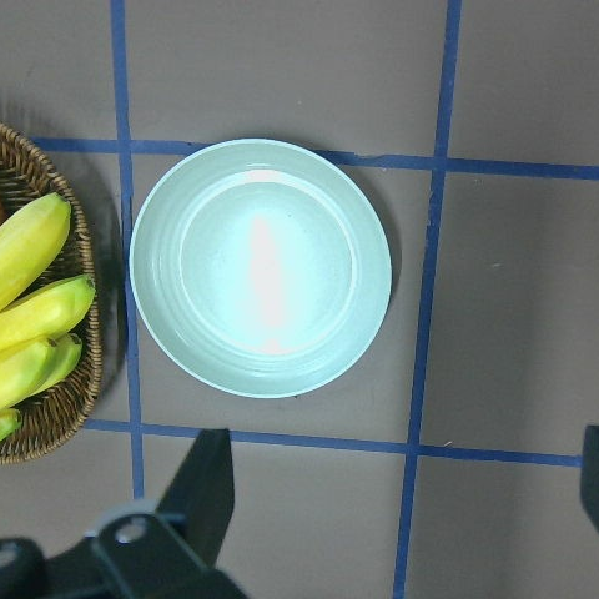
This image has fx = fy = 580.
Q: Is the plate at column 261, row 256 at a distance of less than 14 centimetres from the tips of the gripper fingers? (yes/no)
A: No.
